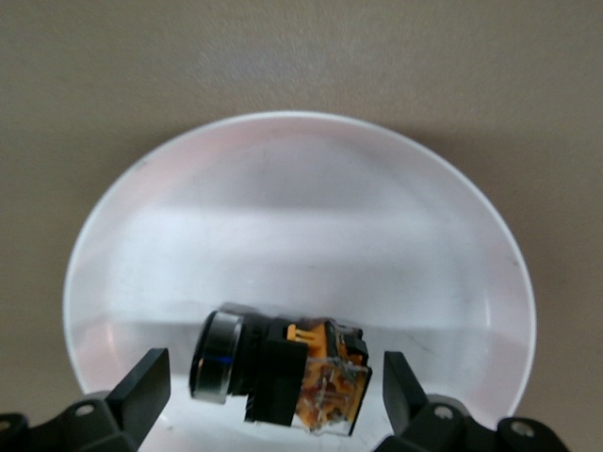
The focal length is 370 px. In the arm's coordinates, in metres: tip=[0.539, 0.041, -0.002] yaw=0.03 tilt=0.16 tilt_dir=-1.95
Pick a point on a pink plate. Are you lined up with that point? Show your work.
Pink plate: at (141, 245)
Going straight down, the gripper lands at: (279, 360)
Offset right in the image ≈ -0.056 m
Offset up in the image ≈ 0.054 m
Image right, in the arm's axes = (cos(yaw), sin(yaw)) = (cos(0.03), sin(0.03)) = (1.000, 0.030)
Image up, in the arm's axes = (-sin(yaw), cos(yaw)) = (-0.030, 1.000)
Move = offset right · image right + offset up · image up = -0.056 · (1.000, 0.030) + 0.054 · (-0.030, 1.000) = (-0.058, 0.052) m
Target = tip + move = (0.539, 0.041) + (-0.058, 0.052) = (0.481, 0.093) m
Distance to move = √((-0.058)² + 0.052²) = 0.078 m
Lined up (within 0.02 m)? 0.078 ≥ 0.02, so no
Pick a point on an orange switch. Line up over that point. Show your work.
Orange switch: at (283, 381)
Going straight down, the gripper lands at: (279, 360)
Offset right in the image ≈ 0.004 m
Offset up in the image ≈ 0.009 m (as if seen from straight overhead; perspective puts the point's pixel below the landing spot)
Image right, in the arm's axes = (cos(yaw), sin(yaw)) = (cos(0.03), sin(0.03)) = (1.000, 0.030)
Image up, in the arm's axes = (-sin(yaw), cos(yaw)) = (-0.030, 1.000)
Move = offset right · image right + offset up · image up = 0.004 · (1.000, 0.030) + 0.009 · (-0.030, 1.000) = (0.004, 0.009) m
Target = tip + move = (0.539, 0.041) + (0.004, 0.009) = (0.543, 0.050) m
Distance to move = √(0.004² + 0.009²) = 0.010 m
Lined up to begin with (within 0.02 m)? 0.010 < 0.02, so yes
